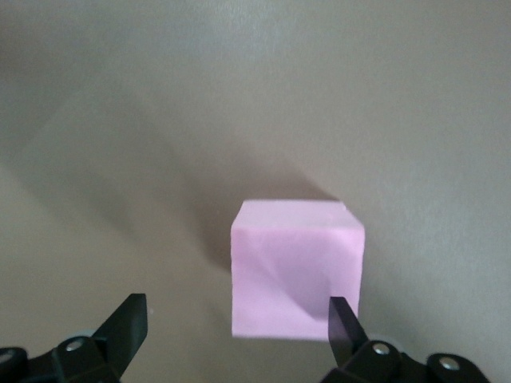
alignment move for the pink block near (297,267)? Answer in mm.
29 millimetres to the right; 29 millimetres up
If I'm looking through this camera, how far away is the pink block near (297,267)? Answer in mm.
148 millimetres
